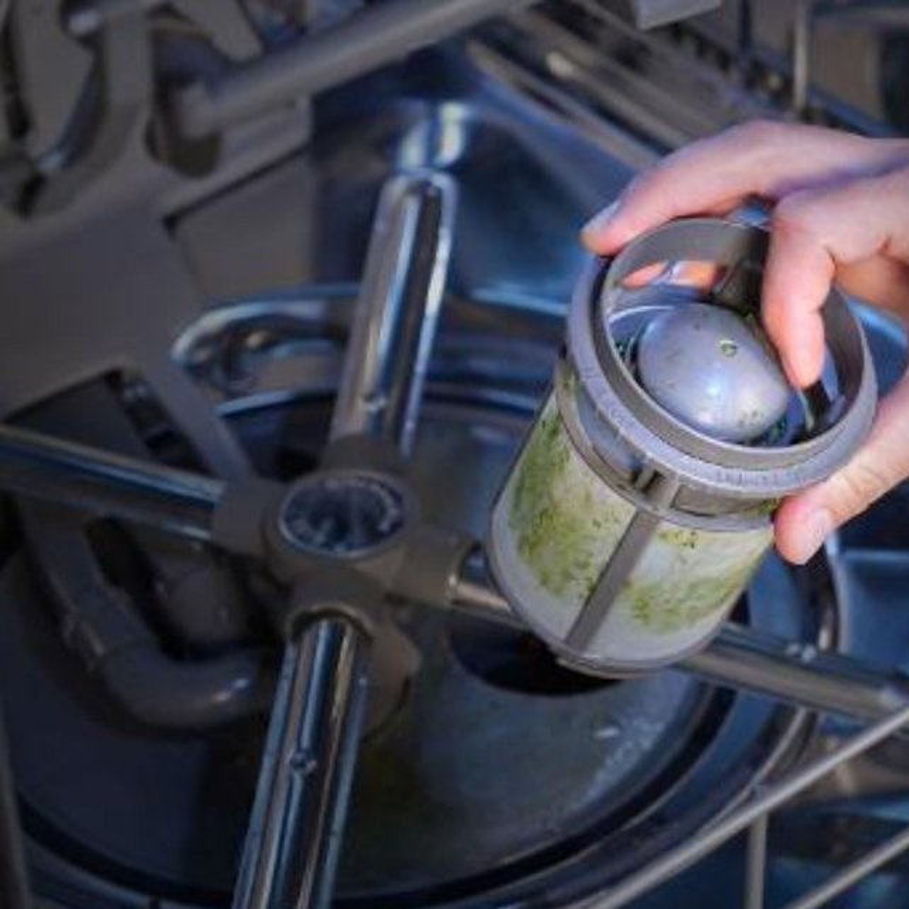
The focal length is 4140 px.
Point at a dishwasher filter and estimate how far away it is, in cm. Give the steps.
Position in the image: (669, 450)
Endpoints: (569, 664), (766, 237)
Apparent size = √((766 − 569)² + (664 − 237)²) = 470 px
Real size ≈ 11.3 cm
Distance = focal length × real size / apparent size = 4140 × 11.3 / 470 = 99.5 cm
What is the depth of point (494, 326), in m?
1.439
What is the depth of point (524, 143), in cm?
149.4
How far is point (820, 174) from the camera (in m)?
1.021
